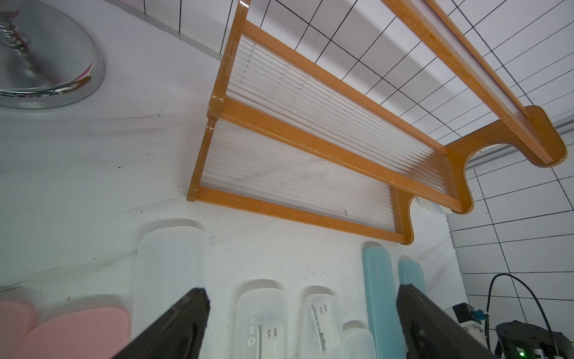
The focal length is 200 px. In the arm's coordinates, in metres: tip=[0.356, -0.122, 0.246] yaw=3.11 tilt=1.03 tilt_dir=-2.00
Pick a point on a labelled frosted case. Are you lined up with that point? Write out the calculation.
Labelled frosted case: at (262, 304)
Spot straight below the gripper: (203, 287)
Error right in the image ≈ 0.084 m
Error up in the image ≈ -0.022 m
Image right, in the arm's axes = (cos(yaw), sin(yaw)) = (cos(3.11), sin(3.11)) = (-1.000, 0.032)
Image up, in the arm's axes = (-sin(yaw), cos(yaw)) = (-0.032, -1.000)
Move = error right × image right + error up × image up = 0.084 × (-1.000, 0.032) + (-0.022) × (-0.032, -1.000) = (-0.083, 0.025) m
Target = tip + move = (0.356, -0.122) + (-0.083, 0.025) = (0.273, -0.097) m
Distance to move = √((-0.083)² + 0.025²) = 0.087 m
Lined up (within 0.02 m)? 0.087 ≥ 0.02, so no
